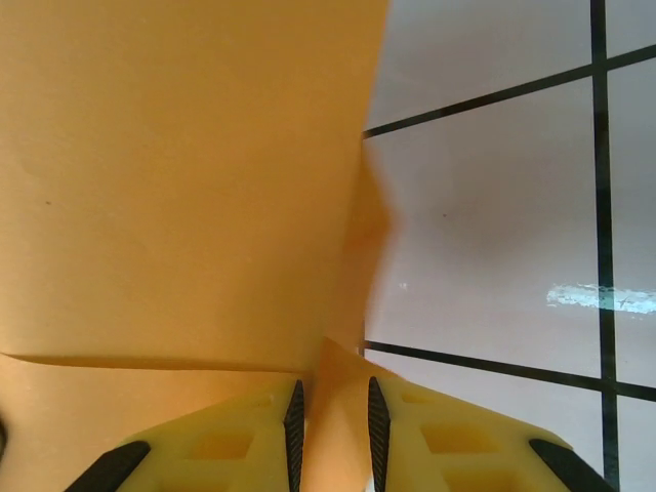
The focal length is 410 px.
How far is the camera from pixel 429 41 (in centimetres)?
17.1

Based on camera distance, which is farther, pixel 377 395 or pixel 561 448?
pixel 377 395

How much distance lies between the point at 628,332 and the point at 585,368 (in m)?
0.017

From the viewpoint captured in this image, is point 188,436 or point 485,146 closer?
point 188,436

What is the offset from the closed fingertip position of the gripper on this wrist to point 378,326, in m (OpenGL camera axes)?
(0.022, -0.001, -0.094)

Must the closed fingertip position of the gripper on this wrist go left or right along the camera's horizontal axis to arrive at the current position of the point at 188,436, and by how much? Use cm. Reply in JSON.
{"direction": "left", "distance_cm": 2.6}

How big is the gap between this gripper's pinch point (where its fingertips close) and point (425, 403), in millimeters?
24

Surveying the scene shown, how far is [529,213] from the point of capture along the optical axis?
5.57 inches

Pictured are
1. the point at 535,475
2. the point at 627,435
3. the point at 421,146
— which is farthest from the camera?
the point at 421,146

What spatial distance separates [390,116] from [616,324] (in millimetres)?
121

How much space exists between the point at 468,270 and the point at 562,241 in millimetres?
34

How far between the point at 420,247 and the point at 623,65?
0.296 feet

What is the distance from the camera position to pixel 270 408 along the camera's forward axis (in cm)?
7.5

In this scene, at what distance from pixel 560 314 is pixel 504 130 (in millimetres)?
68

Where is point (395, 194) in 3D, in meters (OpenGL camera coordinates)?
(0.030, 0.025, -0.182)

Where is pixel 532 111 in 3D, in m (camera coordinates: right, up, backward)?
(0.072, 0.049, -0.141)

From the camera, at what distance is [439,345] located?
165mm

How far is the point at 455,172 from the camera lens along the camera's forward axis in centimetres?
16.2

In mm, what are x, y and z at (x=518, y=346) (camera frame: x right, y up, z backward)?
(68, -34, -143)

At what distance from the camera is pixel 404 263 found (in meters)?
0.178

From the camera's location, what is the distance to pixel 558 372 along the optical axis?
0.440ft

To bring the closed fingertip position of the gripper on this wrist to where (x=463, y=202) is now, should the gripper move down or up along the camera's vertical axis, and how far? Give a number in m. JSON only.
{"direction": "up", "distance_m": 0.053}

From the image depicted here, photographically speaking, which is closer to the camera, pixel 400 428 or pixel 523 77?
pixel 400 428

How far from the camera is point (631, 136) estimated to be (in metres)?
0.121

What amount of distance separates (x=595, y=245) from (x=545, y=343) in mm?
36

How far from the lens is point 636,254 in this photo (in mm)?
120

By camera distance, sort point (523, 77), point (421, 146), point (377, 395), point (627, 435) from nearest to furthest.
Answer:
point (377, 395) < point (627, 435) < point (523, 77) < point (421, 146)
